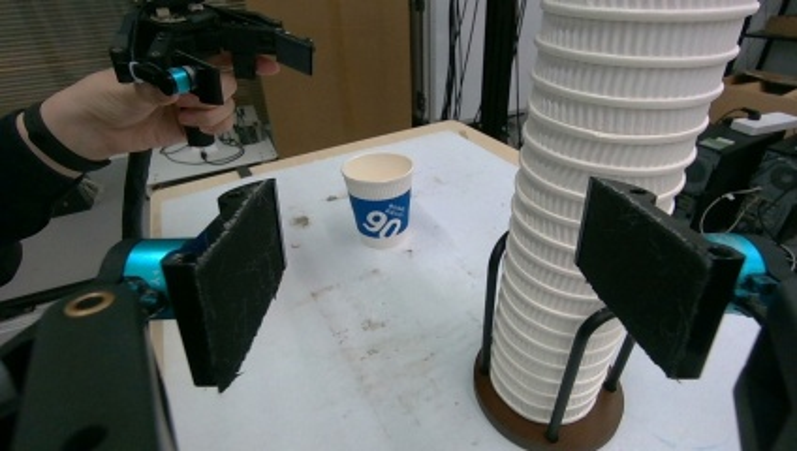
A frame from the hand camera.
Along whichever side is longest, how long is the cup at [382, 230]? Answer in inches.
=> Around 4.2 inches.
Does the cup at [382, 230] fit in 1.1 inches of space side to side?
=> No.
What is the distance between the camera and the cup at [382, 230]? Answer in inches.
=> Around 17.9 inches.
